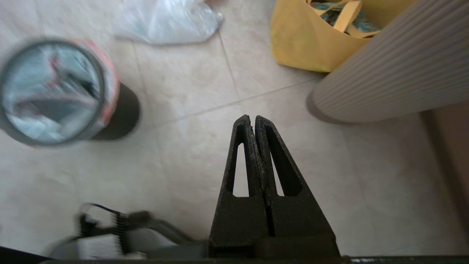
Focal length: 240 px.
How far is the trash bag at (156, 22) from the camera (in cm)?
77.4
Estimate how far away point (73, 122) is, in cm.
55.8
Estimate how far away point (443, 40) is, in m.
0.271
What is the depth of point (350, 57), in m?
0.520
